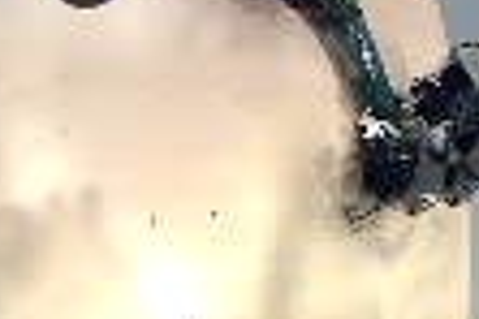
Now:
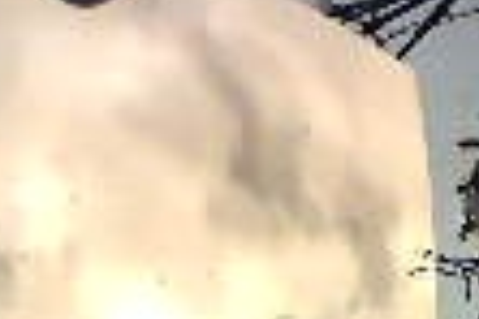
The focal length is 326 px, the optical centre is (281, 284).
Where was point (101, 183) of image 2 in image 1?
[72, 116]
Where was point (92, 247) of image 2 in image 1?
[66, 193]
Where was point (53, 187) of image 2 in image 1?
[16, 127]
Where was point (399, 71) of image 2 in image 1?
out of view
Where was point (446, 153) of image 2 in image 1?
hidden
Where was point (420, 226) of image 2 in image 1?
hidden
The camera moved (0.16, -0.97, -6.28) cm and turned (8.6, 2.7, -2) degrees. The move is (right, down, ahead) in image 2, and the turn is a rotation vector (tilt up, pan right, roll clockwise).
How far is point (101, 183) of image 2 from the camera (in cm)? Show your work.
In image 1: (72, 116)
Lens distortion: too large to triangulate
Depth: about 29.9 cm
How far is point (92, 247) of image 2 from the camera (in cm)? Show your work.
In image 1: (66, 193)
Lens distortion: too large to triangulate
Depth: about 29.7 cm
